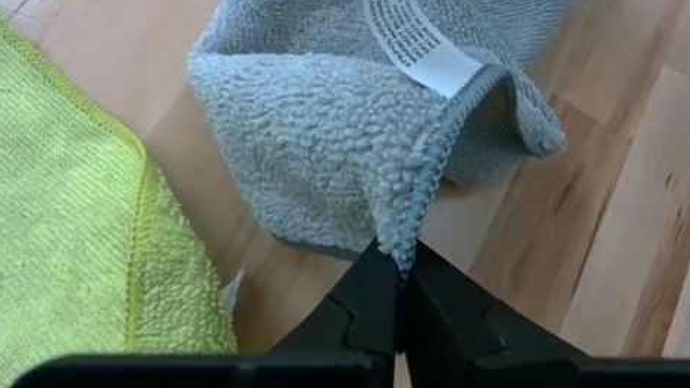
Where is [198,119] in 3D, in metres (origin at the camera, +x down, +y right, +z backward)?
(-0.029, -0.057, -0.187)

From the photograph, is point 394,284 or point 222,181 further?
point 222,181

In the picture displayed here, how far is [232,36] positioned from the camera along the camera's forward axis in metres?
0.168

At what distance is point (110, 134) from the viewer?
0.589 ft

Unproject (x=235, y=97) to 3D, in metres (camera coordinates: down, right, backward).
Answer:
(-0.028, -0.031, -0.138)

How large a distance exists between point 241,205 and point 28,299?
7.7 centimetres

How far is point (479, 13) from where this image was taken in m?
0.197

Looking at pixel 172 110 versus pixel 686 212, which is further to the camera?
pixel 686 212

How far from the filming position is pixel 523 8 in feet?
0.688

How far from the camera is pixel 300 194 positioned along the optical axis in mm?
144

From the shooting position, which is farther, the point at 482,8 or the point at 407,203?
the point at 482,8

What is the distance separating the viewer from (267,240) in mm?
180

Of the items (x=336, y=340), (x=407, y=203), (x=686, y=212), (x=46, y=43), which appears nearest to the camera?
(x=336, y=340)

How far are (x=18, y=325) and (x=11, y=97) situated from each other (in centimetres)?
8.3

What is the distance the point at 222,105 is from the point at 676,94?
0.214 m

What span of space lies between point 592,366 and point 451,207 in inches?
6.30

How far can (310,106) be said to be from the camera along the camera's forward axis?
0.125 metres

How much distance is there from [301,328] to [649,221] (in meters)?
0.198

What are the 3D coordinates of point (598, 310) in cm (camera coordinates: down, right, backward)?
(4.8, 10.4, -19.2)

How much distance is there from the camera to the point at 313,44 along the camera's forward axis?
0.601 feet

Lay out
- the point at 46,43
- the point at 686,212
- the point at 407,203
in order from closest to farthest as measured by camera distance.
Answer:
the point at 407,203 < the point at 46,43 < the point at 686,212

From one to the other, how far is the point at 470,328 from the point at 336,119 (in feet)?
0.228

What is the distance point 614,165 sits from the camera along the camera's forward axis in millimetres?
208
